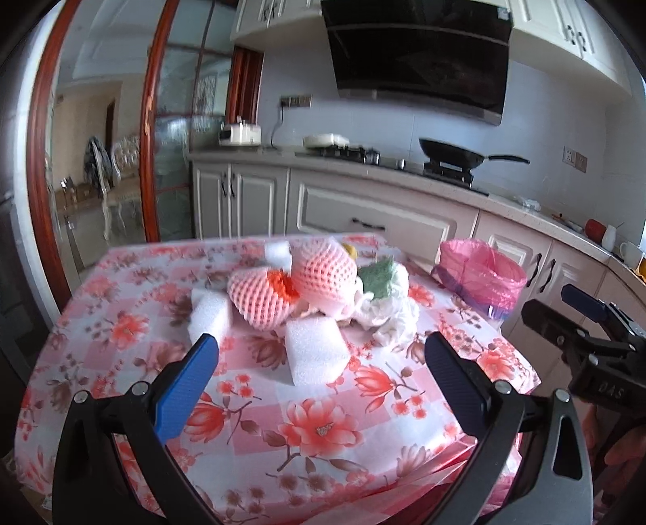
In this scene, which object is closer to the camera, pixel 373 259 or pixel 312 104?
pixel 373 259

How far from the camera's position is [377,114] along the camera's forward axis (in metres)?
1.21

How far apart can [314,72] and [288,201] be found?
40.35 inches

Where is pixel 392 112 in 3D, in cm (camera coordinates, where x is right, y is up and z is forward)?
(39.8, 85.9, 116.4)

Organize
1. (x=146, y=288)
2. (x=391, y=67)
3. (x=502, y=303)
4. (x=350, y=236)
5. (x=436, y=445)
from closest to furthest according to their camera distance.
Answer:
(x=436, y=445) → (x=146, y=288) → (x=502, y=303) → (x=350, y=236) → (x=391, y=67)

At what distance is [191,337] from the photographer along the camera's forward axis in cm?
26.3

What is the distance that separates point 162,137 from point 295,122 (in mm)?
894

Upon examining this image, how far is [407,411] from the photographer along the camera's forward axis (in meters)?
0.24

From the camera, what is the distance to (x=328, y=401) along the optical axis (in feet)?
0.84

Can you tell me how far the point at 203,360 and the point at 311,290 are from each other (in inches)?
8.39

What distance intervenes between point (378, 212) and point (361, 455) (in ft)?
2.57

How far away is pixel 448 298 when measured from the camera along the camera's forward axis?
0.47 metres

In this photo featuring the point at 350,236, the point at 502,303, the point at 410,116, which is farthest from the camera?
the point at 410,116

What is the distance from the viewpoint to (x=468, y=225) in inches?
27.90

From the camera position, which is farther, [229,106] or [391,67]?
[229,106]

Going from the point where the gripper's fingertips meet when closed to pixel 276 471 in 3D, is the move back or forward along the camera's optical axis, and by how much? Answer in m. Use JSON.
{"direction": "forward", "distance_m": 0.042}

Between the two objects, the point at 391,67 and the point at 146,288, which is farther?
the point at 391,67

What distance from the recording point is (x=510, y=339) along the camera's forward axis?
2.406ft

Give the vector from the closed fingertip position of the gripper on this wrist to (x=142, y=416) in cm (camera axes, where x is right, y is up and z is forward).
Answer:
(-5.6, -1.2, -7.9)

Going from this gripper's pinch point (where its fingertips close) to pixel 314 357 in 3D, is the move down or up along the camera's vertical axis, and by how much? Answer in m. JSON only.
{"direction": "down", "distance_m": 0.063}

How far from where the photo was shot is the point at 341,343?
0.28 meters

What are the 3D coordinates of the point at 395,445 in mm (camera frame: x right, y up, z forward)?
(78, -191, 205)

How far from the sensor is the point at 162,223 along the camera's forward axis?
1.43 meters

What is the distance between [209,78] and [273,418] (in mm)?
1959

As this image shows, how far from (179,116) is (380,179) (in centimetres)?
139.8

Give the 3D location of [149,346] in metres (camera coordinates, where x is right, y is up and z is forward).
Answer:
(-0.242, -0.114, 0.276)

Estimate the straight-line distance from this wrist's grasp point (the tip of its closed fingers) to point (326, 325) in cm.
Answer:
17.0
